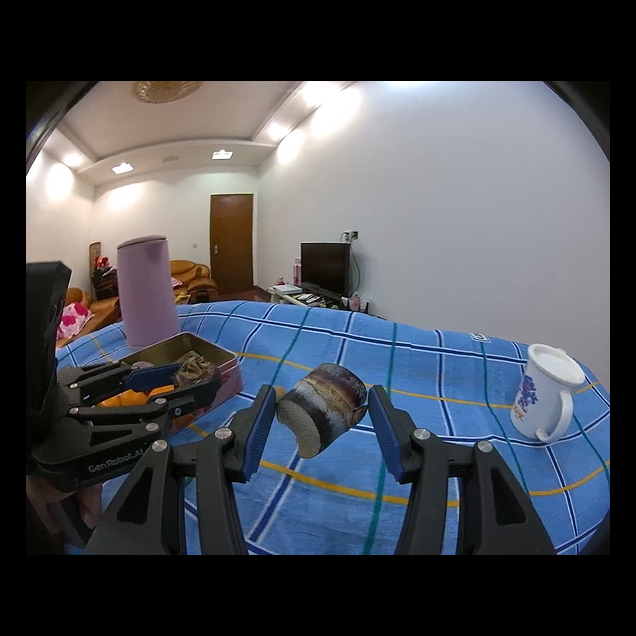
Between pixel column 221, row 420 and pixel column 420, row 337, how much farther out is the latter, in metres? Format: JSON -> {"estimate_m": 0.10}
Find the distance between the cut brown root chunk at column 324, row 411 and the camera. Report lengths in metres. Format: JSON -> {"estimate_m": 0.10}
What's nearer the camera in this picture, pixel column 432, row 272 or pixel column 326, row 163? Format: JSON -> {"estimate": "pixel column 432, row 272"}
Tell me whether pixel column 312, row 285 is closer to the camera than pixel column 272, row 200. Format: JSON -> {"estimate": true}
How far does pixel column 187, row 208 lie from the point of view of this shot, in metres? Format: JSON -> {"estimate_m": 3.17}
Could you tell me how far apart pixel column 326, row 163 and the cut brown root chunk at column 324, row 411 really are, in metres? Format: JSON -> {"estimate_m": 2.48}
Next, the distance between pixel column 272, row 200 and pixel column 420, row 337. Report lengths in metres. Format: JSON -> {"estimate_m": 3.66}
